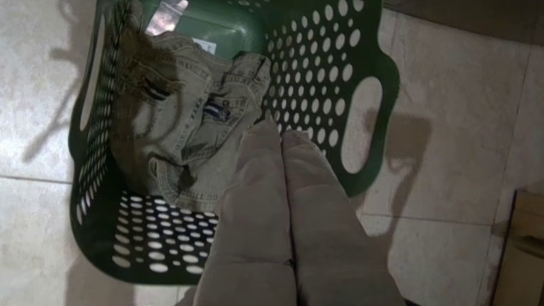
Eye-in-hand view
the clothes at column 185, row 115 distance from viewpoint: 70 centimeters
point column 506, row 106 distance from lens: 105 centimeters
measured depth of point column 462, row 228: 105 centimeters
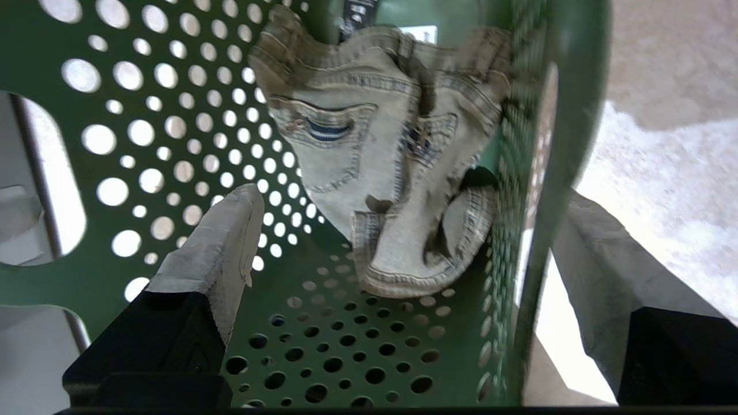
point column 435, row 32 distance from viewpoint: 40 centimeters
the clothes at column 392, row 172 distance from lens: 41 centimeters
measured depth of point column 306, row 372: 31 centimeters
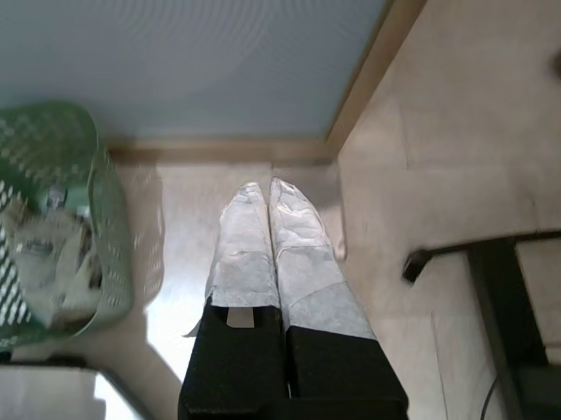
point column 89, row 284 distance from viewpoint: 74 centimeters
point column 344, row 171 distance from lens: 103 centimeters
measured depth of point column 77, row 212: 89 centimeters
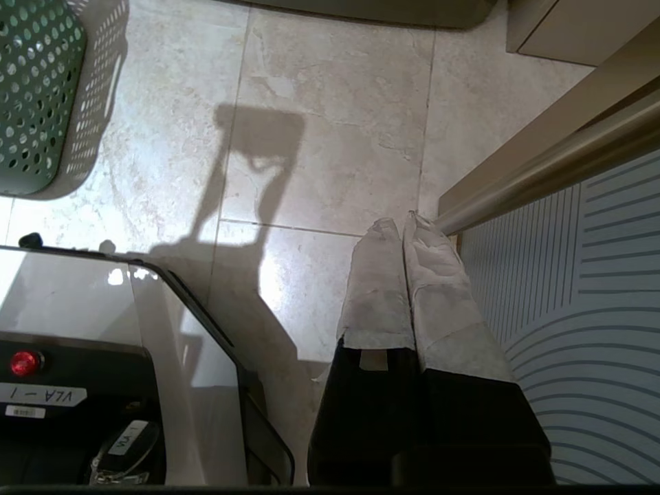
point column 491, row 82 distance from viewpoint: 80 centimeters
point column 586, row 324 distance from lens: 30 centimeters
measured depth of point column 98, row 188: 78 centimeters
